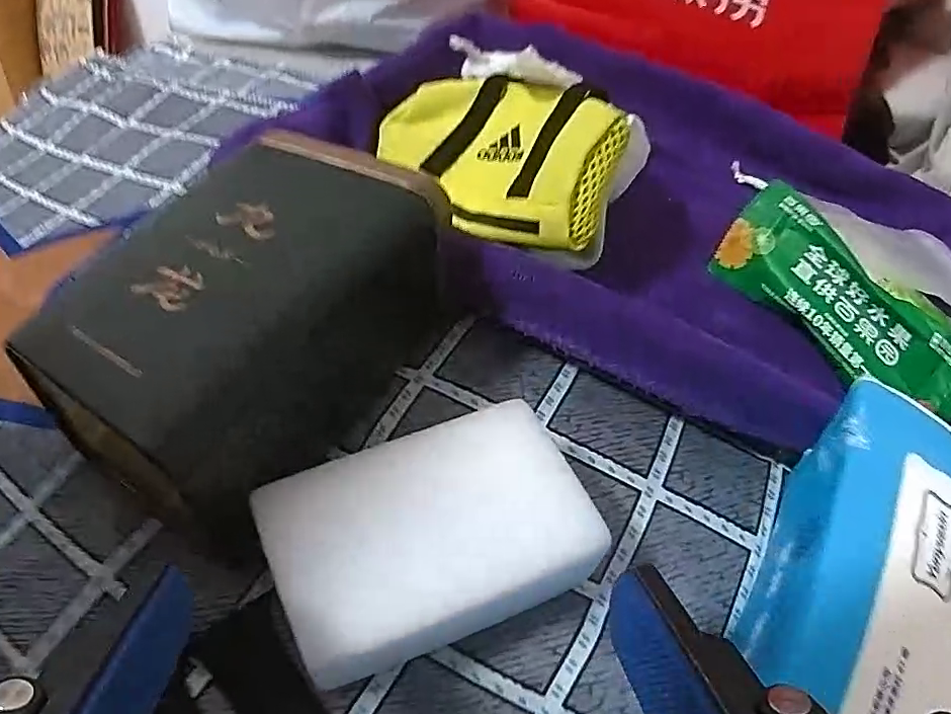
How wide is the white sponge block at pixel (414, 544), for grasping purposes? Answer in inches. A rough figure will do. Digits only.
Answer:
2
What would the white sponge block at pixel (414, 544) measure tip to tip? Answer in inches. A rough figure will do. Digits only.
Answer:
3
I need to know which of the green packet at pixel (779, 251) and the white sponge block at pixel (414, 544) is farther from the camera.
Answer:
green packet
